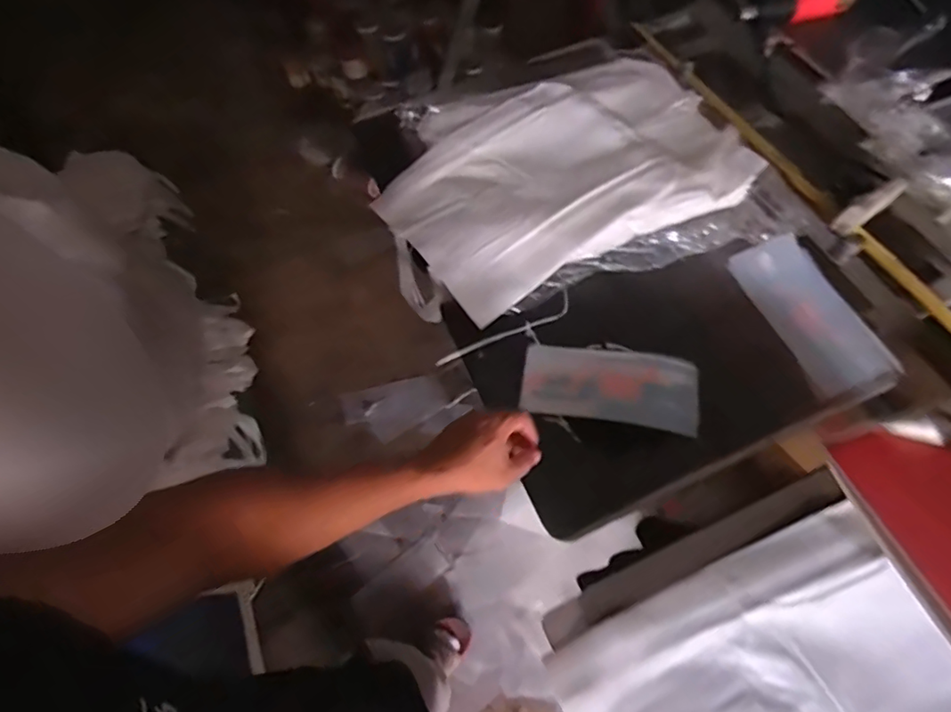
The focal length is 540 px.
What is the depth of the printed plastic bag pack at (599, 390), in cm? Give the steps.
Endpoints: (523, 372), (698, 399)
Physical span ~ 24.9 cm
Apparent span = sqrt((698 - 523)**2 + (399 - 372)**2) = 177 px
Depth = focal length * physical span / apparent span = 540 * 24.9 / 177 = 76.0 cm
